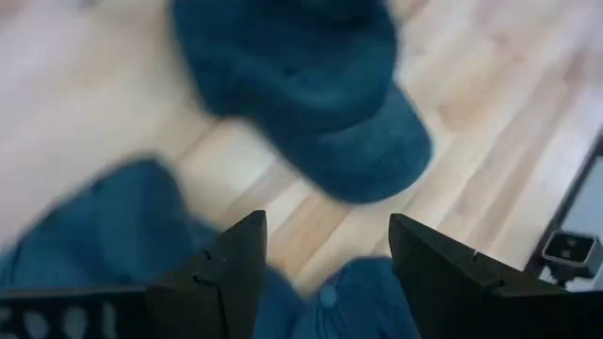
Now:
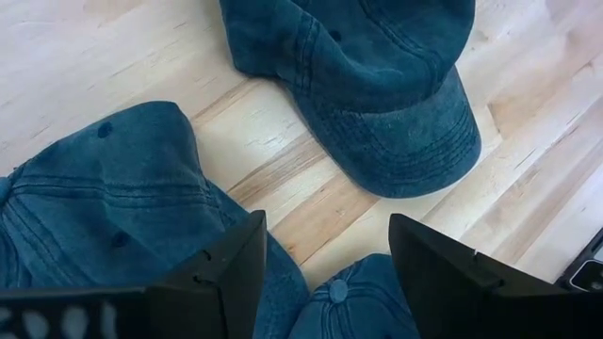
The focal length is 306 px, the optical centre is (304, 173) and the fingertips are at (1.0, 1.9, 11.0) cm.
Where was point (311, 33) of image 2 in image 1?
[264, 76]
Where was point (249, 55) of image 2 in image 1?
[217, 99]
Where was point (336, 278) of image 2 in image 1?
[326, 285]
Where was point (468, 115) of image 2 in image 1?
[415, 121]
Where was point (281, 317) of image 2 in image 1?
[277, 328]
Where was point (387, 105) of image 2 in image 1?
[342, 124]
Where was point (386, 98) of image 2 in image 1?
[339, 118]
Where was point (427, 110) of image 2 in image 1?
[377, 123]
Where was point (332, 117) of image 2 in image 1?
[297, 142]
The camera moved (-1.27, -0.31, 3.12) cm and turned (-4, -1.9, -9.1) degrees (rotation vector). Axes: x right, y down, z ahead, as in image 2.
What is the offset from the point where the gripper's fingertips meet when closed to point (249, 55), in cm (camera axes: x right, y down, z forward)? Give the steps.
Match in image 1: (217, 99)
Lens distortion: small, but the parallax is too slight for a reliable depth
Depth ~ 21.8 cm
Right of the camera = (x - centre x) * depth / focal length = (249 - 304) * 21.8 / 306 = -3.9 cm
Down from the camera = (y - centre y) * depth / focal length = (55 - 173) * 21.8 / 306 = -8.4 cm
Offset = (right, down, depth) - fingertips = (-3.9, -8.4, 21.8) - (1.0, 1.9, 11.0) = (-4.9, -10.3, 10.8) cm
If I closed now, would that point be between the fingertips? no
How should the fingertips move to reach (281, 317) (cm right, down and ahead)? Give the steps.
Match in image 1: (277, 328)
Lens distortion: small
Without the rotation = (277, 328) rotated by (4, 1.9, 9.1) degrees = (266, 296)
Shift in y = 296 - 317 = -21 px
Pixels from centre = 296 - 173 = 123 px
Depth = (focal length * move down - pixels from centre * move ahead) / shift = (306 * (-0.31) - 123 * 3.12) / (-21) = (-94.86 - 383.76) / (-21) = -478.62 / (-21) = 22.8 cm
Right of the camera ~ -1.7 cm
Down from the camera ~ 10.9 cm
Offset = (right, down, depth) - fingertips = (-1.7, 10.9, 22.8) - (1.0, 1.9, 11.0) = (-2.7, 9.0, 11.8) cm
If I closed now, would that point be between the fingertips? no
